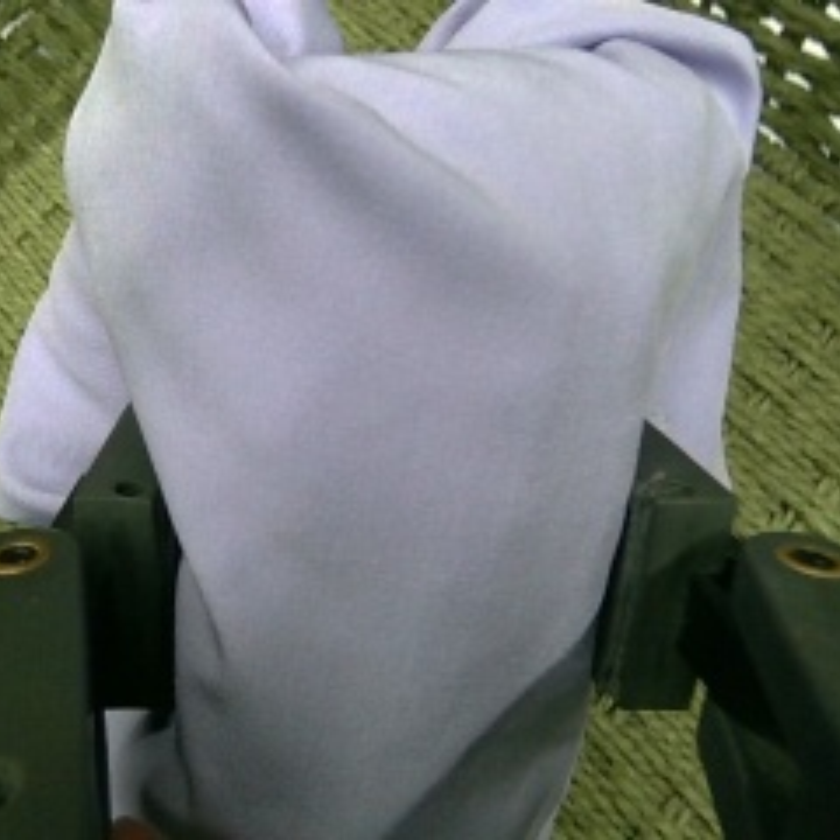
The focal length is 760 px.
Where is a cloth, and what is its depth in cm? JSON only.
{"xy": [400, 267], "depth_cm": 6.9}
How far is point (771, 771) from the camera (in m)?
0.065
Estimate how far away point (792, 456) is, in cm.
18.9
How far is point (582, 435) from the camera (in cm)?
7.3
